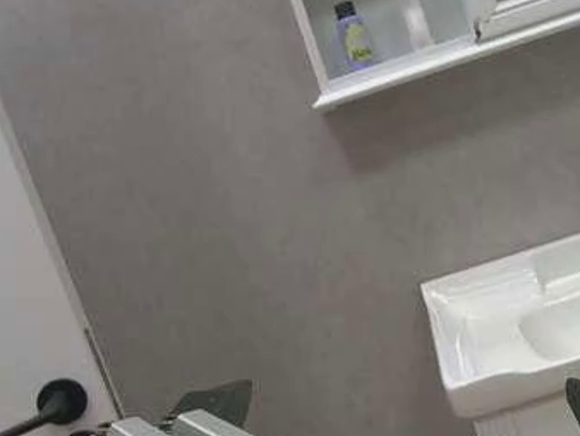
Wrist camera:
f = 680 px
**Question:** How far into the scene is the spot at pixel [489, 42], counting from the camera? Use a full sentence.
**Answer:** Measured from the camera, the spot at pixel [489, 42] is 80.2 centimetres away.

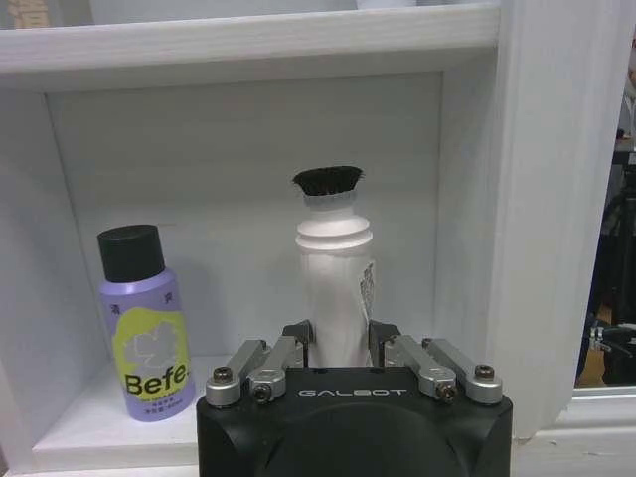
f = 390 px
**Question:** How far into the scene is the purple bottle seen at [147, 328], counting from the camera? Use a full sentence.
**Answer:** Measured from the camera, the purple bottle seen at [147, 328] is 21.2 centimetres away.

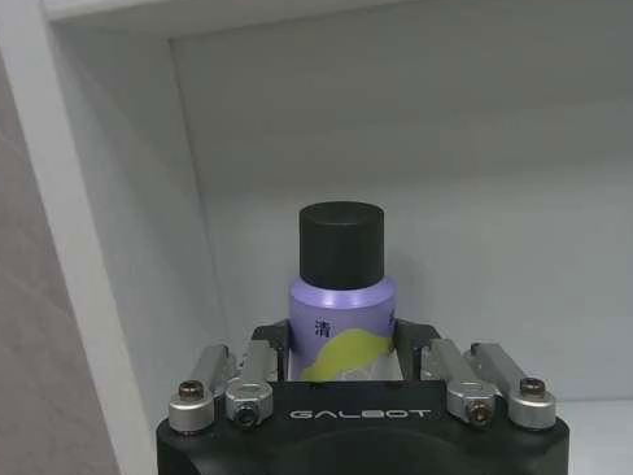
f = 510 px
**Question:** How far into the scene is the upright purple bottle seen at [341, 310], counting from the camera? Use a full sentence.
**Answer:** Measured from the camera, the upright purple bottle seen at [341, 310] is 19.2 centimetres away.

